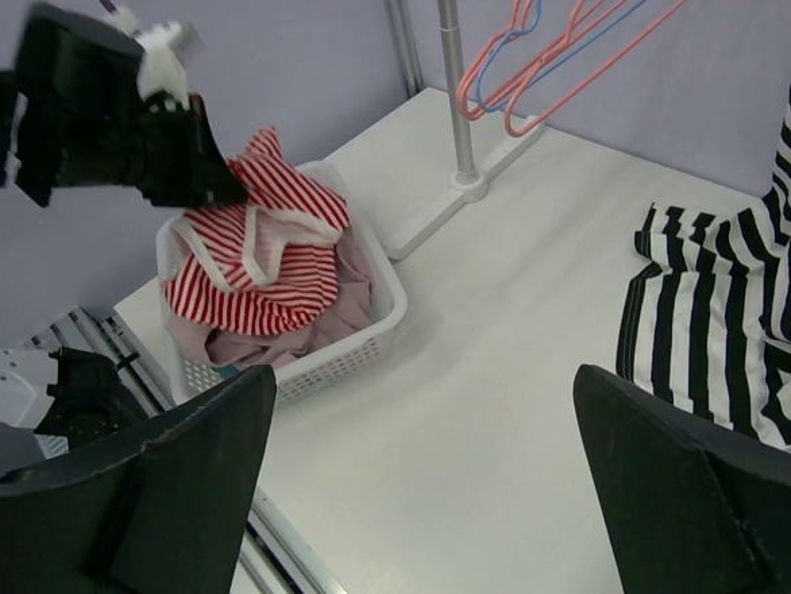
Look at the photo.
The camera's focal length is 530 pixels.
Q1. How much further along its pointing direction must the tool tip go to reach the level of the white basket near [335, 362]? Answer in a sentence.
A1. In the gripper's forward direction, the gap from the tips to the white basket near [335, 362] measures 0.233 m.

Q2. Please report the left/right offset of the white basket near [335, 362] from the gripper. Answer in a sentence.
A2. Compared with the fingertips, the white basket near [335, 362] sits off to the side by 0.096 m left.

